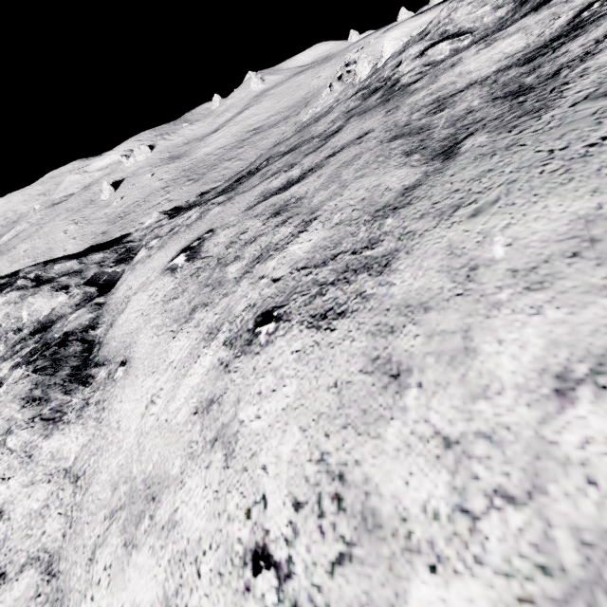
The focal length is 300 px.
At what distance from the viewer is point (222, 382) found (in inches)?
83.4

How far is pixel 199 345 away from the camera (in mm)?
2533

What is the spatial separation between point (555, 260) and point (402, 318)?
2.18 ft

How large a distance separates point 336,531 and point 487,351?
0.95 metres

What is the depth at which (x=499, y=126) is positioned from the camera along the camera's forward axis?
2.14 m

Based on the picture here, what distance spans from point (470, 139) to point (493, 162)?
0.51 metres

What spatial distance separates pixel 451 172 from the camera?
2033mm

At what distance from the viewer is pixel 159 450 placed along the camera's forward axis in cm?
219

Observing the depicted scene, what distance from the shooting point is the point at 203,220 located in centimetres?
513

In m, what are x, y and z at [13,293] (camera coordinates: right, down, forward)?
(-5.74, -0.20, 6.02)

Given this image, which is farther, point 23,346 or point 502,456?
point 23,346

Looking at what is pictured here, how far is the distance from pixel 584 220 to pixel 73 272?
25.3 feet

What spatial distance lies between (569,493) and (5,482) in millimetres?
4149

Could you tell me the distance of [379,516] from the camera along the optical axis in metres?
1.15

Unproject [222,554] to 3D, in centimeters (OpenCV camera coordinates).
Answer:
(-40, 123, 148)

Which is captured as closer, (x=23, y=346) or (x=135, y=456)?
(x=135, y=456)

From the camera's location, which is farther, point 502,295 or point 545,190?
point 545,190

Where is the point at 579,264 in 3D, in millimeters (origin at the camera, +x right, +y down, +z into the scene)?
(1108, -158, 1221)

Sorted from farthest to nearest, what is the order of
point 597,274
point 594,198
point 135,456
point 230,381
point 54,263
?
point 54,263 → point 135,456 → point 230,381 → point 594,198 → point 597,274

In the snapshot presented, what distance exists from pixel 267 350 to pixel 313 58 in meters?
99.7

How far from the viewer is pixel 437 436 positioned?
119 centimetres

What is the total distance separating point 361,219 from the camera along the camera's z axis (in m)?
2.30

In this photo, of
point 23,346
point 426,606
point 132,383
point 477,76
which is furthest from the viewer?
point 23,346
